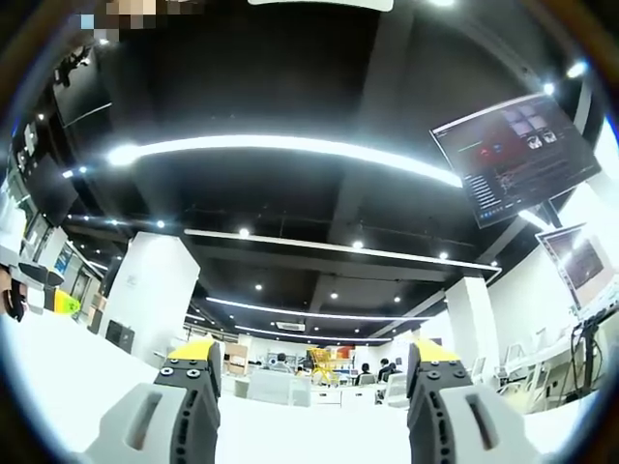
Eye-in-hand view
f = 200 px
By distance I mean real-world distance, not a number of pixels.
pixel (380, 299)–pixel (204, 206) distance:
441 centimeters
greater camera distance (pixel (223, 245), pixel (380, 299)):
pixel (380, 299)
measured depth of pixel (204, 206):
293 centimeters
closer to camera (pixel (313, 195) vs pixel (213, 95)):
pixel (213, 95)
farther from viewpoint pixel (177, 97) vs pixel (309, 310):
pixel (309, 310)
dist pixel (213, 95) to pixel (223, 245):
246 centimeters
